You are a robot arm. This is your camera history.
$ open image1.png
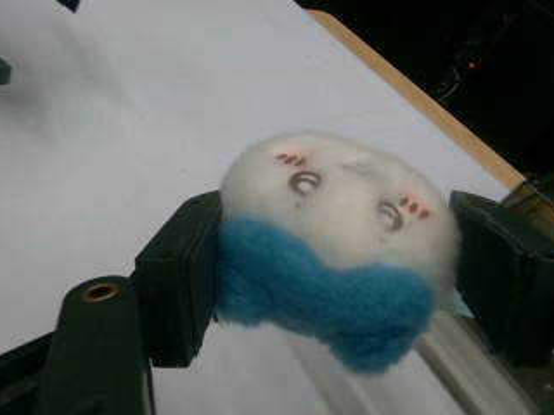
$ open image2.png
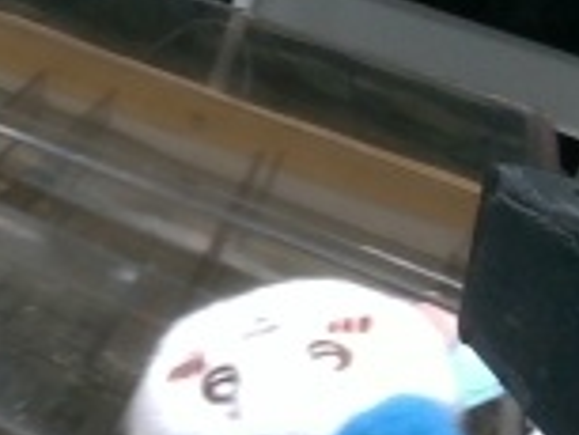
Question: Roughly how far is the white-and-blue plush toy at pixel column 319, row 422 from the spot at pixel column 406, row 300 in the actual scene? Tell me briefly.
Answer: 3.7 cm or so.

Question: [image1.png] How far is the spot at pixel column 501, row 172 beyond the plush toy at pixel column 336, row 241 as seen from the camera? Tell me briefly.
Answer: That's about 36.4 cm.

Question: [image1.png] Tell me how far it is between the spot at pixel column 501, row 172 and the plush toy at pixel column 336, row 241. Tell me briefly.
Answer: About 45.0 cm, straight-line.

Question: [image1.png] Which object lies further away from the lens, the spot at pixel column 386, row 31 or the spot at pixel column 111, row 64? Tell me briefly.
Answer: That's the spot at pixel column 386, row 31.

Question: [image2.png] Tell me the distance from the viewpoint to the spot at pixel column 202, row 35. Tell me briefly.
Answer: The depth is 30.0 cm.

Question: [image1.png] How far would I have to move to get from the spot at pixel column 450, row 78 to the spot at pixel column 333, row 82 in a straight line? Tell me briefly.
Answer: The distance is about 161.4 cm.

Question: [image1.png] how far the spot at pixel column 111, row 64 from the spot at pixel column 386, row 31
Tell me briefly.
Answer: It comes to 128.1 cm.

